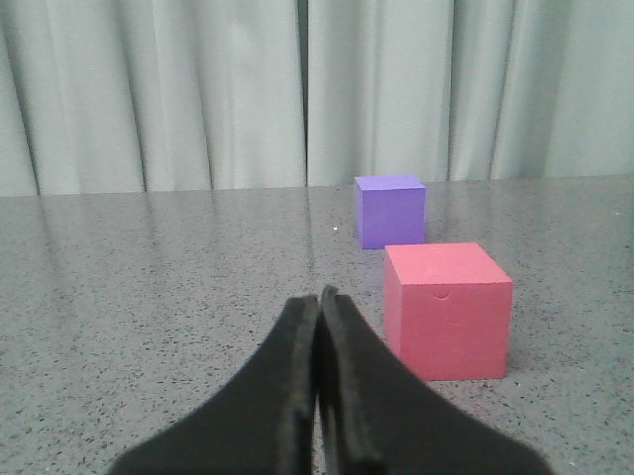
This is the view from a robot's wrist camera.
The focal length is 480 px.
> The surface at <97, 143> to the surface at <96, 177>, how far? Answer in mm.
50 mm.
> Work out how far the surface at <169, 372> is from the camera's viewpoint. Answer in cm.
29.1 cm.
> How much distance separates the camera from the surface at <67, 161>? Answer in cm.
70.8 cm.
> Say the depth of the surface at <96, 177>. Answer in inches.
27.9 in.
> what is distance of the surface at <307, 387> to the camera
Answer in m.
0.079 m.
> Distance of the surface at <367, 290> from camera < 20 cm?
Nope.
